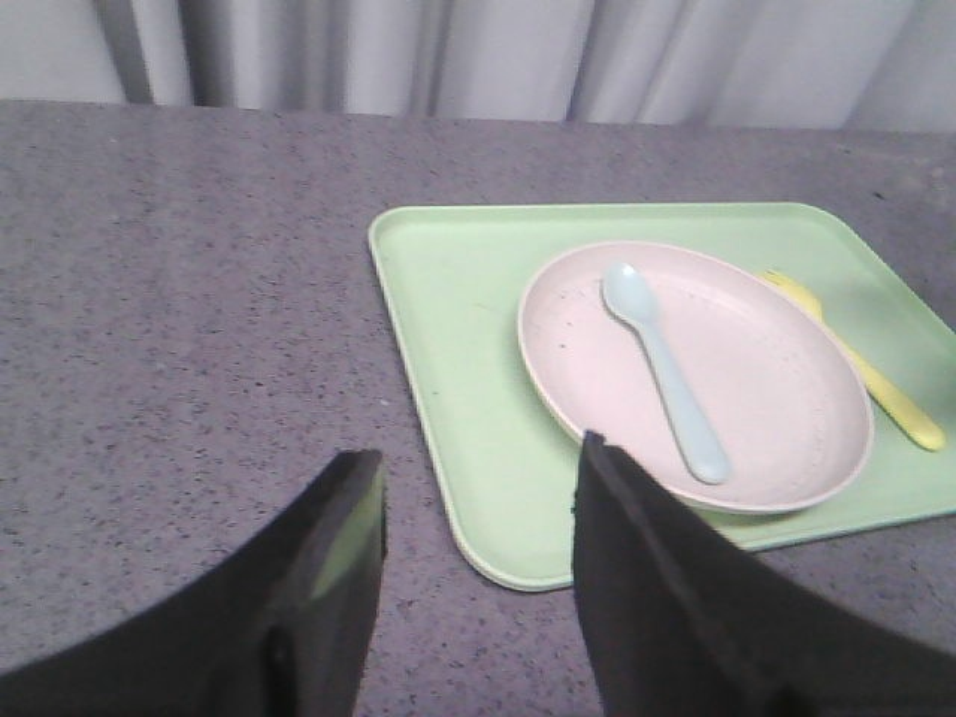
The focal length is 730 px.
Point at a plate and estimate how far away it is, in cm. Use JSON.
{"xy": [781, 395], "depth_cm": 42.7}
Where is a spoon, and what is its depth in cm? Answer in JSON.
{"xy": [629, 299], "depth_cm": 45.5}
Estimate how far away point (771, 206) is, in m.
0.579
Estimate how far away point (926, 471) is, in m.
0.415
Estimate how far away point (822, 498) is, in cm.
34.9
